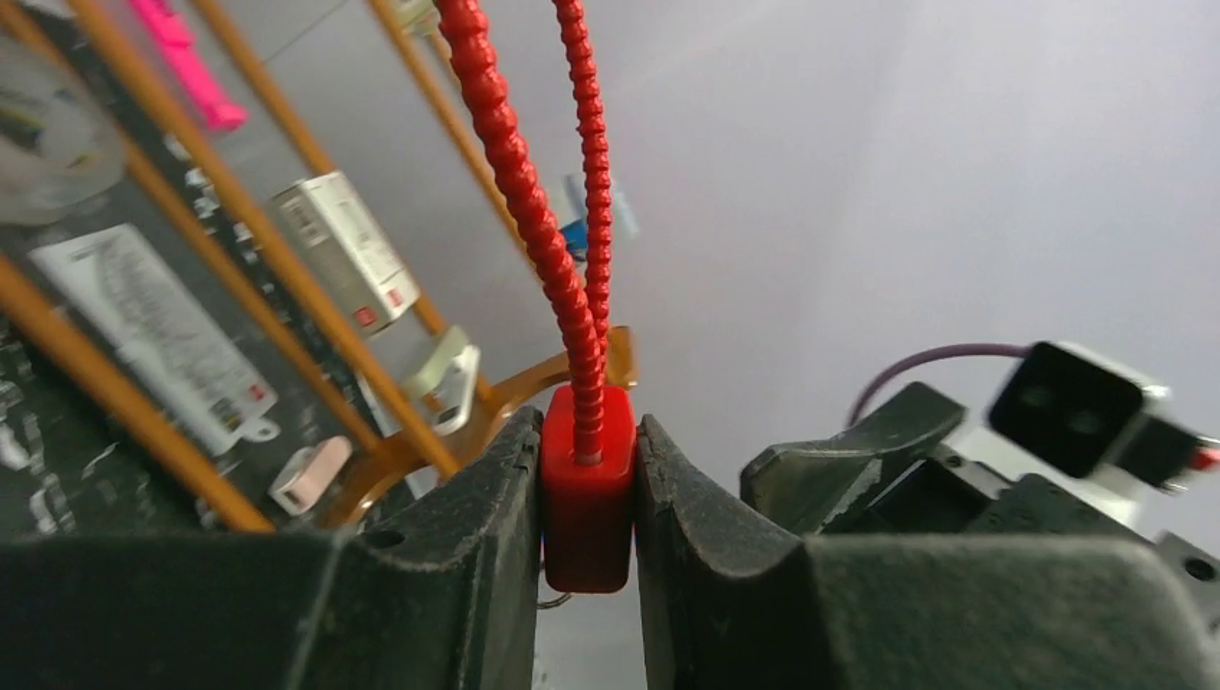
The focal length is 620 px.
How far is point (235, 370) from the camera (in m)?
0.500
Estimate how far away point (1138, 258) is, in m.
0.555
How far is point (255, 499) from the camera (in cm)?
46.9
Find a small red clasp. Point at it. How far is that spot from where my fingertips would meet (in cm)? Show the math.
Where the fingertips would meet: pixel (588, 425), depth ≈ 14.9 cm
Small red clasp: pixel (586, 489), depth ≈ 11.4 cm
Ahead = object depth - fingertip depth = 11.4 - 14.9 = -3.5 cm
Right of the fingertips ≈ 0.0 cm
Down from the fingertips ≈ 0.8 cm
Total distance = √(ahead² + right² + down²) = √((-3.5)² + 0.0² + 0.8²) = 3.6 cm
